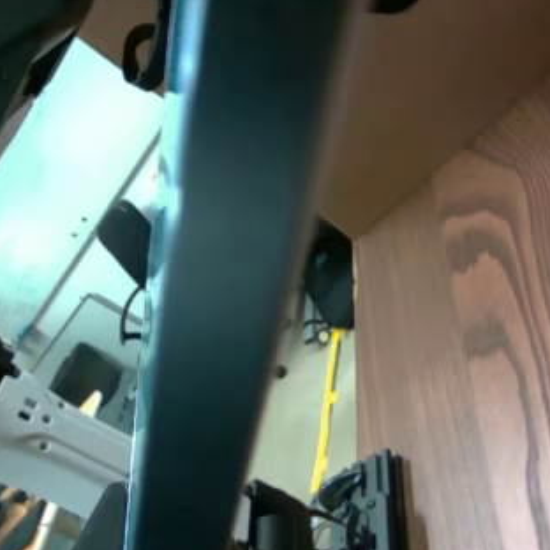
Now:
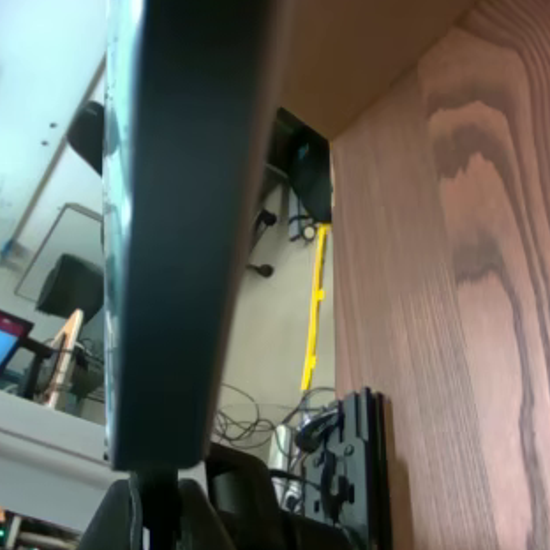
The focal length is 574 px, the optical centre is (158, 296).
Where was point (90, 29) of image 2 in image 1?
[125, 137]
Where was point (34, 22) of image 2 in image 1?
[77, 127]
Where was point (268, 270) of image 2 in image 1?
[282, 371]
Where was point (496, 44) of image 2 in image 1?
[499, 165]
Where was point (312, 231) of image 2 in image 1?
[327, 336]
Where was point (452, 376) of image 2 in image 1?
[465, 438]
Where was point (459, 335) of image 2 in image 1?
[471, 403]
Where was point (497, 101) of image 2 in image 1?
[501, 210]
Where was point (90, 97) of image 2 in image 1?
[122, 196]
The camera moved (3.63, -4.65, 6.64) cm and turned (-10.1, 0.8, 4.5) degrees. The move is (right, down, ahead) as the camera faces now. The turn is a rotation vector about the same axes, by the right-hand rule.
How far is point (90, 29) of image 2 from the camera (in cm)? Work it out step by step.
Same point in image 1: (125, 137)
Lens distortion: small
Without the rotation = (125, 137) rotated by (10.1, -0.8, -4.5) degrees = (97, 25)
Disparity in x = 97 − 90 = 7 px, too small to triangulate
Depth ≈ 239.6 cm
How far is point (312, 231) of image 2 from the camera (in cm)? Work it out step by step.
Same point in image 1: (327, 336)
Lens distortion: small
Without the rotation = (327, 336) rotated by (10.1, -0.8, -4.5) degrees = (318, 222)
Disparity in y = 222 − 231 = -9 px, too small to triangulate
Depth ≈ 226.6 cm
